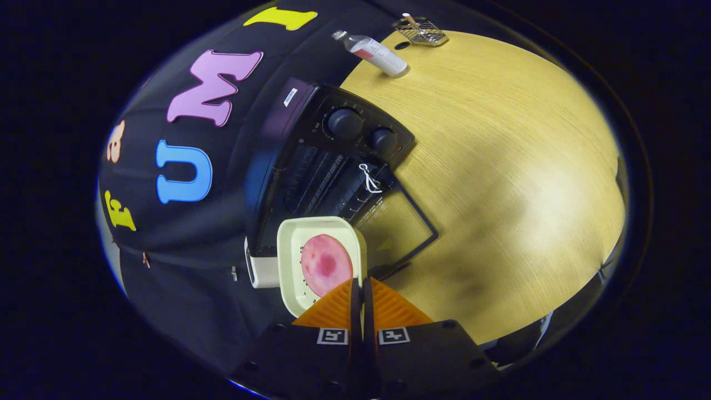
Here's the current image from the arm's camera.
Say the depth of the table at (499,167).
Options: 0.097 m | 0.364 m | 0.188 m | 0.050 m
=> 0.188 m
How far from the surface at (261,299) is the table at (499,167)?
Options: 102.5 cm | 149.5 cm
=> 102.5 cm
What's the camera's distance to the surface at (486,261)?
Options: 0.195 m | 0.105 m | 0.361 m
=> 0.195 m
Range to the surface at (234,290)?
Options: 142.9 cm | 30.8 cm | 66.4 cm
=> 66.4 cm
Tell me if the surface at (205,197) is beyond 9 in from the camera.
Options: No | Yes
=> Yes
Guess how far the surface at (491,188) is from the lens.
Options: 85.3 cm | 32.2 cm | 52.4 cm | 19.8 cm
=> 19.8 cm
